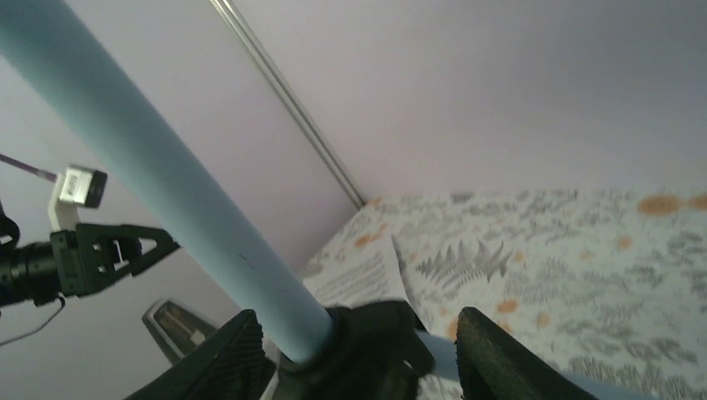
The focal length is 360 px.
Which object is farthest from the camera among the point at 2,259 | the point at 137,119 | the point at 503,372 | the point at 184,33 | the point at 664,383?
the point at 184,33

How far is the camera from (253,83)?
2.688 feet

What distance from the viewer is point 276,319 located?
0.342 feet

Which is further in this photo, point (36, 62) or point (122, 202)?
point (122, 202)

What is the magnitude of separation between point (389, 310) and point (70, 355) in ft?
2.546

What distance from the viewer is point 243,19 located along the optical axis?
2.580ft

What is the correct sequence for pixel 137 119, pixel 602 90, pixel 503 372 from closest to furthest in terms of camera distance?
pixel 503 372, pixel 137 119, pixel 602 90

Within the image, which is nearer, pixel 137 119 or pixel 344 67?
pixel 137 119

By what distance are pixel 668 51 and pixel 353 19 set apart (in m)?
0.414

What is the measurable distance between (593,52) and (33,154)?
0.849 metres

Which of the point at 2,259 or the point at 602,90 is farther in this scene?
the point at 602,90

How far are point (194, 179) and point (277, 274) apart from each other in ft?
0.115

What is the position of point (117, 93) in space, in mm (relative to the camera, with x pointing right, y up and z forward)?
(-57, 26, 85)

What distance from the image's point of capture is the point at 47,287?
0.348 metres

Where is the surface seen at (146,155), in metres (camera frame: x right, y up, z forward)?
(-0.051, 0.012, 0.087)

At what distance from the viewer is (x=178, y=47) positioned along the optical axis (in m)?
0.733

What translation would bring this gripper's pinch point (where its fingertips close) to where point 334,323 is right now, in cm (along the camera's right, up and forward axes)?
(-0.8, -0.5, 1.9)

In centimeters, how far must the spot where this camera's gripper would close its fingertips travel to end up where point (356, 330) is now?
1.7

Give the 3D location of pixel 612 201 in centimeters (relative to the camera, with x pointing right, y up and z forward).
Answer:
(33.1, 0.3, 45.7)

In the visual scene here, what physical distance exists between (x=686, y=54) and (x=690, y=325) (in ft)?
0.813

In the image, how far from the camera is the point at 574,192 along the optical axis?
20.10 inches

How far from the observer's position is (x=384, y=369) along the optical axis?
0.347ft

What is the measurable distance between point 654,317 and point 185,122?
2.625ft

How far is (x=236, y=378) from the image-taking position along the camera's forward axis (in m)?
0.078

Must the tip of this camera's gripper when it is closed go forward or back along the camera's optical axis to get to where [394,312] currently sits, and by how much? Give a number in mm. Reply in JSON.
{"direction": "forward", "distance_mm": 21}

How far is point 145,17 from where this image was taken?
70.1 centimetres

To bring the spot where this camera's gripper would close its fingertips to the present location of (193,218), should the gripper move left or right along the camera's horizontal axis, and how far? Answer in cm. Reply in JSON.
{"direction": "left", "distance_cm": 4.4}
